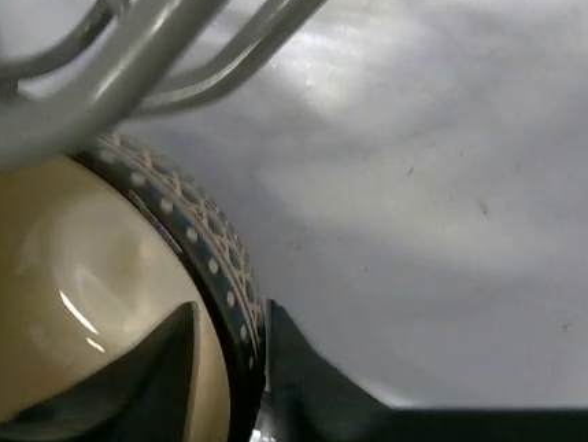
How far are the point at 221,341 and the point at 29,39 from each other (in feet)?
0.387

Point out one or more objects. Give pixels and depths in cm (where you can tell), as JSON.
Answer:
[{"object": "rack wire", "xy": [74, 92]}, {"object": "brown bowl", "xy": [4, 297], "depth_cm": 15.8}]

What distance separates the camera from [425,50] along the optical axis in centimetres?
13.5

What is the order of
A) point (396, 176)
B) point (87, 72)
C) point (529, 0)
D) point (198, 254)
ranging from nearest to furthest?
point (87, 72), point (198, 254), point (529, 0), point (396, 176)

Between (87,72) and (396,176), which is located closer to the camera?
(87,72)

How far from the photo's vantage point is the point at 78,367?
16.6 cm

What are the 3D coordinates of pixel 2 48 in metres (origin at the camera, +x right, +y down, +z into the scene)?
(-0.093, -0.055, 0.166)

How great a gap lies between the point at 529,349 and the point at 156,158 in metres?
0.112

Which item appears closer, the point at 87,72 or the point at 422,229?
the point at 87,72

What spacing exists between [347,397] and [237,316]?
35 millimetres

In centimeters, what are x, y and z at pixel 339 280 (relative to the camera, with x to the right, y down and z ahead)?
(1.3, 1.8, 16.0)

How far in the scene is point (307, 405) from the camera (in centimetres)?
7.8

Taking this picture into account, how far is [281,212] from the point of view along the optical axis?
0.520 ft

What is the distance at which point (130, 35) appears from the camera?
48mm

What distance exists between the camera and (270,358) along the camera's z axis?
0.104 metres

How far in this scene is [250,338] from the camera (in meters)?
0.114

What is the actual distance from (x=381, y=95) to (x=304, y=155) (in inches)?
1.01

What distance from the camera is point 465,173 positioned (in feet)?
0.464
